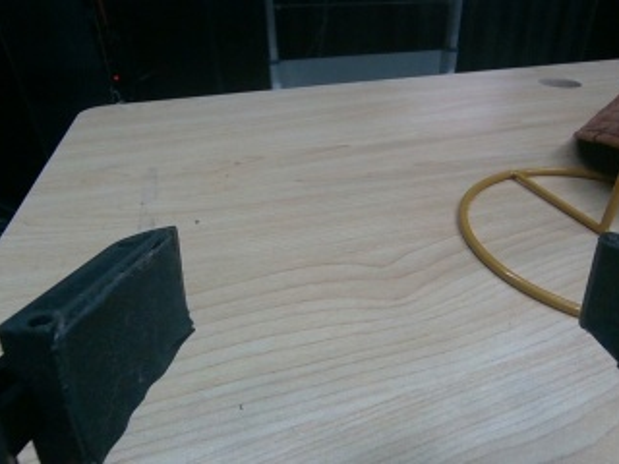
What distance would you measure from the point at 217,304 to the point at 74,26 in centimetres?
135.4

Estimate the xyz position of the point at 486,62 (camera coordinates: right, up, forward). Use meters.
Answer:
(0.935, 0.894, 2.139)

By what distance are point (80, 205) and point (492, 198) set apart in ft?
0.887

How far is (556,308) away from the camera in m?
0.182

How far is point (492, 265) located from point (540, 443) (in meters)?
0.093

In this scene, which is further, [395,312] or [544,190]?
[544,190]

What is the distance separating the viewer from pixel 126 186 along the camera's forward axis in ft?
1.010

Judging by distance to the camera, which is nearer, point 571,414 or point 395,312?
point 571,414

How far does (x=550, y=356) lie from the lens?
0.160 metres

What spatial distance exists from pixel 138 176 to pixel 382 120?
22.3 cm

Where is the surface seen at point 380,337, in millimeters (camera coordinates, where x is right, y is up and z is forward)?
(30, -44, 175)

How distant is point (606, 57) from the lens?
1310mm

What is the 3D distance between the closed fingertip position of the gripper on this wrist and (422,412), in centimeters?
6.8

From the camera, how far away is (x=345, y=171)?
31.3cm

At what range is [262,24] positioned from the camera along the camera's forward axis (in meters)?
1.572

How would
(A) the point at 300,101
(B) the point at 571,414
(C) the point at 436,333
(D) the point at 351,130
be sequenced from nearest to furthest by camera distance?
1. (B) the point at 571,414
2. (C) the point at 436,333
3. (D) the point at 351,130
4. (A) the point at 300,101

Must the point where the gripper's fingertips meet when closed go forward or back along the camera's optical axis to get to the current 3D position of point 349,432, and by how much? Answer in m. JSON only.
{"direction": "forward", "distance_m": 0.028}

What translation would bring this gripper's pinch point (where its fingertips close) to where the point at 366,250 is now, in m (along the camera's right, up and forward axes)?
(0.012, -0.002, 0.115)

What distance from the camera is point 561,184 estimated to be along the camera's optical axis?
27.9 centimetres

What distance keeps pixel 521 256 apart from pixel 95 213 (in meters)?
0.256

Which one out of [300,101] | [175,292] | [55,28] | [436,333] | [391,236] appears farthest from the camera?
[55,28]

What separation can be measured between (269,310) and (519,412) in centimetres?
10.9

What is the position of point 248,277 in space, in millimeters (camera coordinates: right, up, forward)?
(-30, -23, 214)

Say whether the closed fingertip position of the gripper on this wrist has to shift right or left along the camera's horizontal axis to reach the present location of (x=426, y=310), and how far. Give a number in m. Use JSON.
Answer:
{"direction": "right", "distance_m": 0.034}

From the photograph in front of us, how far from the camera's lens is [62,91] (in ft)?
4.180

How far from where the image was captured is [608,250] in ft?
0.262
